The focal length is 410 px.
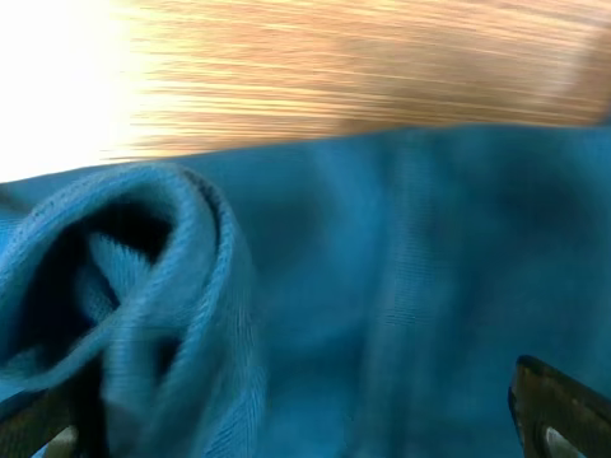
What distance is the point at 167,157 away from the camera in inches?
6.16

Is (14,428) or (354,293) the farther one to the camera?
(354,293)

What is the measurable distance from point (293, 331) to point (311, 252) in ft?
0.097

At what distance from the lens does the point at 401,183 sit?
0.499 ft

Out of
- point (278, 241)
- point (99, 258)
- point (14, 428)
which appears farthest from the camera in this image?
point (278, 241)

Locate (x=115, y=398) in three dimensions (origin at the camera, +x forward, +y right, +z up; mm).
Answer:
(85, -39, -35)

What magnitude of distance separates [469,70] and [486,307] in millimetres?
102

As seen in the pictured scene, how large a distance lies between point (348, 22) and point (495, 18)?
0.223 ft

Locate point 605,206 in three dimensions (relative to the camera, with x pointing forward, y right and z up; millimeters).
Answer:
(158, 117, 9)

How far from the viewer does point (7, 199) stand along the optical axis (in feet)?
0.459

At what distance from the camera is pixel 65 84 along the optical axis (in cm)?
14.3

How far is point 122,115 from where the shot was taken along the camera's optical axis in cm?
15.0

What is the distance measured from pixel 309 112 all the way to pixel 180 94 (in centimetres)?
5.0

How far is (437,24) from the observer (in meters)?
0.170

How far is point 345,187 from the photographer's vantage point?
0.495 feet

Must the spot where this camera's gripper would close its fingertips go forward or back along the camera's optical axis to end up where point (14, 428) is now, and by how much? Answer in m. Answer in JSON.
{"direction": "back", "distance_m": 0.029}

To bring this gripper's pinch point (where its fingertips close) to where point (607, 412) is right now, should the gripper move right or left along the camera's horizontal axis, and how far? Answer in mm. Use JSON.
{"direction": "right", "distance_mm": 48}

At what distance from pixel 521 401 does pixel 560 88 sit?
0.164 metres

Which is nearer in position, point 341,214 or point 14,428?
point 14,428

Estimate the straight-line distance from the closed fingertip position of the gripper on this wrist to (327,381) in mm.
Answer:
64

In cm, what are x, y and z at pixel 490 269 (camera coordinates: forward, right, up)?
(16.0, 7.3, -1.6)

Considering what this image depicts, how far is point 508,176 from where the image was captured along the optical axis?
159 mm

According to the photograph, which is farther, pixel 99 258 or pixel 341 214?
pixel 341 214

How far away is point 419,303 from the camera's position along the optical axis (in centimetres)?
15.5

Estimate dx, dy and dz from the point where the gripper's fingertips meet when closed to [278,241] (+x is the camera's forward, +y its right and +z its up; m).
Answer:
(0.053, -0.011, 0.030)

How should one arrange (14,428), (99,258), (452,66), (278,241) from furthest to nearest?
(452,66), (278,241), (99,258), (14,428)
